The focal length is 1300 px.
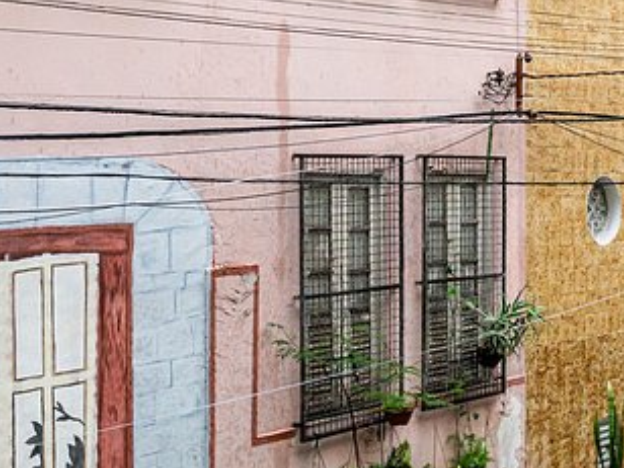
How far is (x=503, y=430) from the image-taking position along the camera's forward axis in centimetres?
1024

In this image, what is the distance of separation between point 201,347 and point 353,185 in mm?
1581

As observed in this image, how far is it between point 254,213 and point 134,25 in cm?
143

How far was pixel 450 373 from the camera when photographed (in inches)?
383

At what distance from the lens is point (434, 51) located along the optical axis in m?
9.50

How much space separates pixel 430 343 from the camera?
957 cm

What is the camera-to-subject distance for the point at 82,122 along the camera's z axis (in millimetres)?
7246

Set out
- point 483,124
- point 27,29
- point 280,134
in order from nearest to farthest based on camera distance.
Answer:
1. point 27,29
2. point 280,134
3. point 483,124

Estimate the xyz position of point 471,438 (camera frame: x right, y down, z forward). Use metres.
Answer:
(1.20, 1.54, 9.86)

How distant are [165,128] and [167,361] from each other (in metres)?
1.36

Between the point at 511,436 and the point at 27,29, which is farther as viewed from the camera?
the point at 511,436

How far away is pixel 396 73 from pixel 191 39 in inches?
75.5

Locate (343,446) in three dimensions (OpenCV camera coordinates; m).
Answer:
(0.22, 1.43, 8.95)

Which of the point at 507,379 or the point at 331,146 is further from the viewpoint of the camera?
the point at 507,379

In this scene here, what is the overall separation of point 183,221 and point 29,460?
159 cm

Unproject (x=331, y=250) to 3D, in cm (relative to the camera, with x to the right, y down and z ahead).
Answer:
(13, 11, 873)

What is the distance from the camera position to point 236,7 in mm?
8029

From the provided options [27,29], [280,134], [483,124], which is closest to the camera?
[27,29]

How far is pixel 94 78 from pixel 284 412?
2.55 m

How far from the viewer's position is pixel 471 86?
983cm

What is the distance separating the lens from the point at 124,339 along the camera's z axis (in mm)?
7594

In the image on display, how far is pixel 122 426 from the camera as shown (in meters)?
7.60
